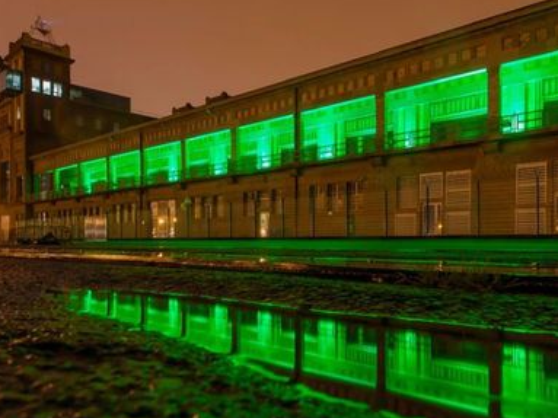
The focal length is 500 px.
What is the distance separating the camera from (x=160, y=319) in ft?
19.0

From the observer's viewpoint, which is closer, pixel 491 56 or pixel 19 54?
pixel 491 56

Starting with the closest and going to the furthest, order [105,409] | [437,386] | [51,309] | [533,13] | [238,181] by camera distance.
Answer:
1. [105,409]
2. [437,386]
3. [51,309]
4. [533,13]
5. [238,181]

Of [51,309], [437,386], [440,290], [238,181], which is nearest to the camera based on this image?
[437,386]

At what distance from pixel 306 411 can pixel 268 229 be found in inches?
1232

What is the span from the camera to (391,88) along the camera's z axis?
28487 millimetres

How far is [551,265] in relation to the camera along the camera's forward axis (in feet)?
32.2

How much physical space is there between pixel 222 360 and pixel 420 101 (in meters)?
27.5

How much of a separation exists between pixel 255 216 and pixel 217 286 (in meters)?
25.9

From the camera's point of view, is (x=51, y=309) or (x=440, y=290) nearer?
(x=51, y=309)

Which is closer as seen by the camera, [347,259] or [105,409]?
[105,409]

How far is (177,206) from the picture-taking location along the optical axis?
42196 millimetres

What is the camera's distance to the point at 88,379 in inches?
125

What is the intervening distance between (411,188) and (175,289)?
67.3ft

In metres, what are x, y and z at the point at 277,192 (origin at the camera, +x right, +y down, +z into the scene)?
(-0.05, -1.09, 33.95)

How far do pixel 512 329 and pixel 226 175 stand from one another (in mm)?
32761

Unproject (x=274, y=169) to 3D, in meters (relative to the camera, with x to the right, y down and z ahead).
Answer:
(-0.24, -2.62, 33.32)

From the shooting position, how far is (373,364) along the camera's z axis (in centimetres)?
380

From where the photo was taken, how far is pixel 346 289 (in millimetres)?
8534

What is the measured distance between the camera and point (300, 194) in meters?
32.4

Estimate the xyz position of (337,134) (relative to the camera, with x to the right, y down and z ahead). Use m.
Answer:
(3.98, -5.03, 33.63)

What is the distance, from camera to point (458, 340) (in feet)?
14.9

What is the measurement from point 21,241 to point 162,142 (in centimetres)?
1615
